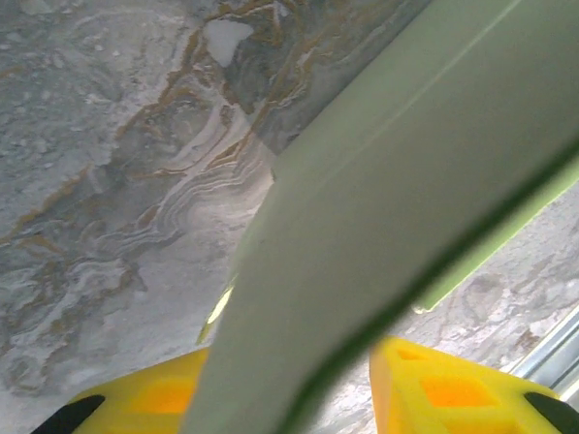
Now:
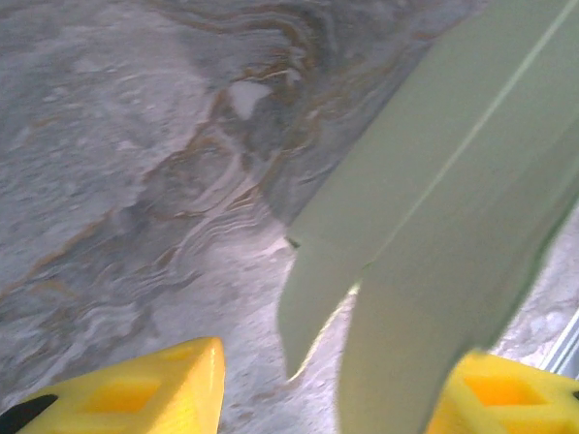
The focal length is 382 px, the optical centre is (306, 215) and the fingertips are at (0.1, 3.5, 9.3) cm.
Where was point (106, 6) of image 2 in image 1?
out of view
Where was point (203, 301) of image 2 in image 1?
[188, 259]
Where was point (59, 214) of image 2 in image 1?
[34, 172]
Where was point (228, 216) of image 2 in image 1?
[210, 174]
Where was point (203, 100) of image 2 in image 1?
[175, 44]
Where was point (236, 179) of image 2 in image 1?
[217, 135]
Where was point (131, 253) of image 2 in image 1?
[112, 211]
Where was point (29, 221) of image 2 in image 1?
[6, 179]
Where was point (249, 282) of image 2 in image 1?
[235, 241]
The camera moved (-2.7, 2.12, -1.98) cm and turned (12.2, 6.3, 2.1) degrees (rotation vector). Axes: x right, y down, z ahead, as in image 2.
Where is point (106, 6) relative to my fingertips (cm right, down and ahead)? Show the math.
Same point in image 1: out of view, so can't triangulate
Depth ~ 17.4 cm
Right of the camera ~ -9.3 cm
Down from the camera ~ -9.7 cm
From the fingertips = (right, down, depth) - fingertips = (-9.3, -9.7, 17.4) - (0.1, 3.5, 9.3) = (-9.4, -13.2, 8.1) cm
Would the fingertips close on that exact spot? no
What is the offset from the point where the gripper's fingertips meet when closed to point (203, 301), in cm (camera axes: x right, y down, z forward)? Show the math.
Same point in image 1: (188, 259)
Lens distortion: small
With the camera's turn undone = (188, 259) rotated by (-12.2, -6.3, -2.1) degrees = (136, 354)
Disparity in x = 136 - 203 = -67 px
Pixels from centre = 136 - 306 = -170 px
Depth = (focal length * move right - pixels from centre * move ahead) / disparity = (382 * (-2.7) - (-170) * (-1.98)) / (-67) = (-1031.4 - 336.6) / (-67) = -1368 / (-67) = 20.4 cm
Right of the camera = (x - centre x) * depth / focal length = (203 - 306) * 20.4 / 382 = -5.5 cm
Down from the camera = (y - centre y) * depth / focal length = (301 - 215) * 20.4 / 382 = 4.6 cm
From the fingertips = (right, down, depth) - fingertips = (-5.5, 4.6, 20.4) - (0.1, 3.5, 9.3) = (-5.6, 1.1, 11.1) cm
Would the fingertips close on that exact spot? no
